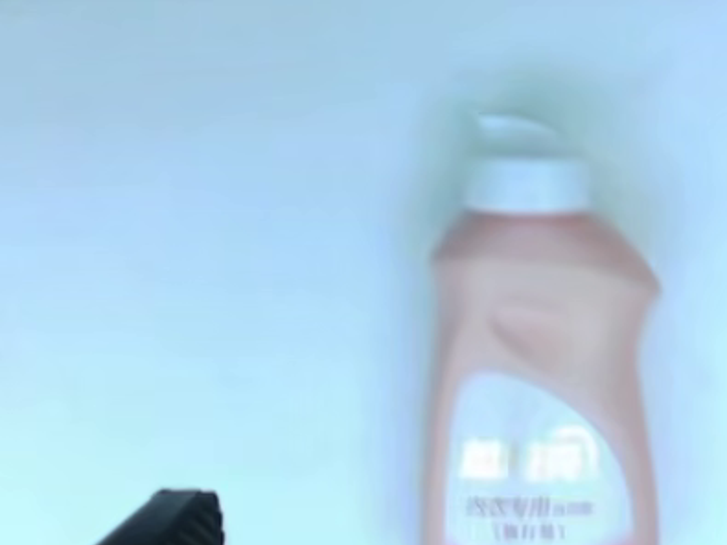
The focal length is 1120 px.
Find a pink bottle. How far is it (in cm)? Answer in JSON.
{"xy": [542, 529], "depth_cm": 24.1}
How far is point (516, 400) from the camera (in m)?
0.237
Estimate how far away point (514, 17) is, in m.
0.257
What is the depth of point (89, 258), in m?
0.258
